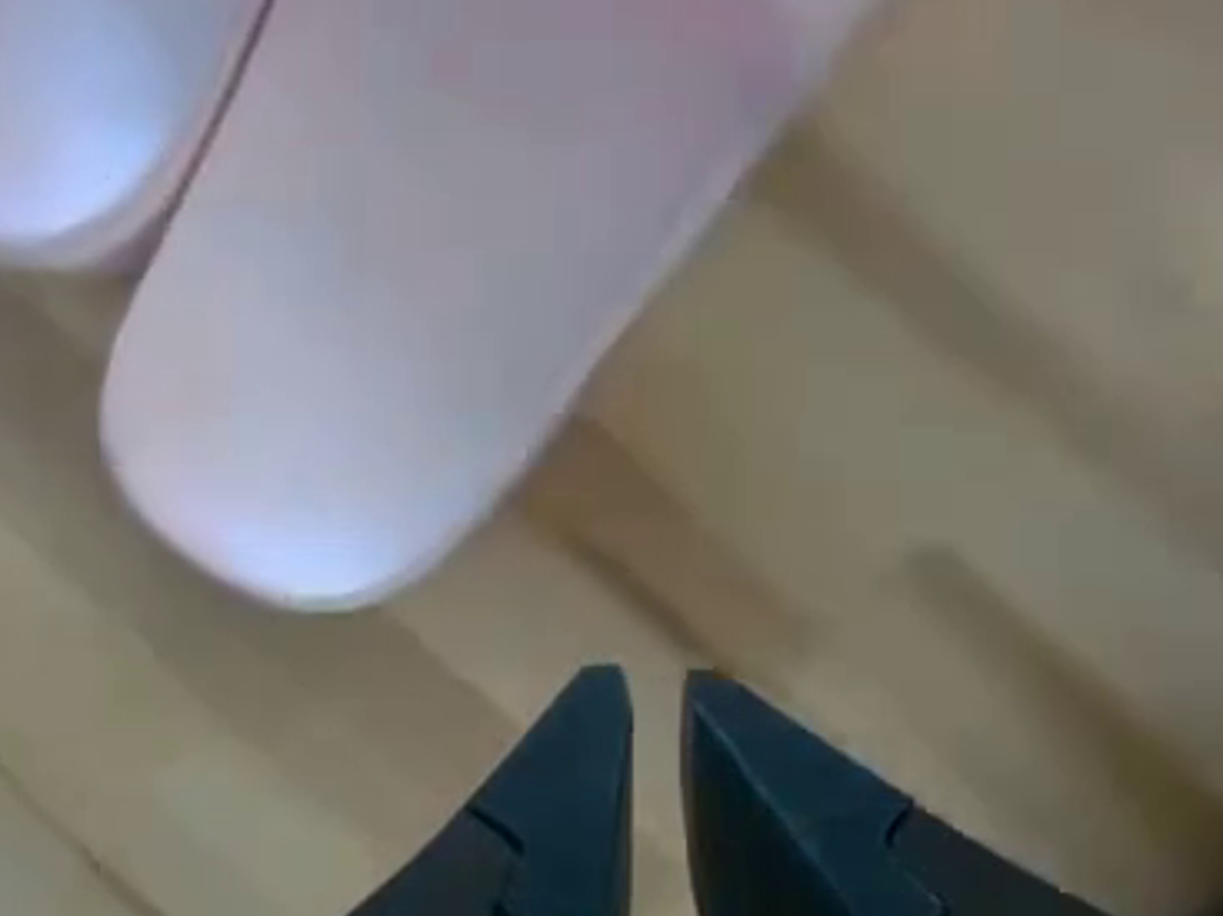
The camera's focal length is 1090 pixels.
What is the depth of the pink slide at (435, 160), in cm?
19.2
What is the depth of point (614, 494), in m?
0.221
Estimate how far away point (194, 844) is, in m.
0.243
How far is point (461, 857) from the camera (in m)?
0.068
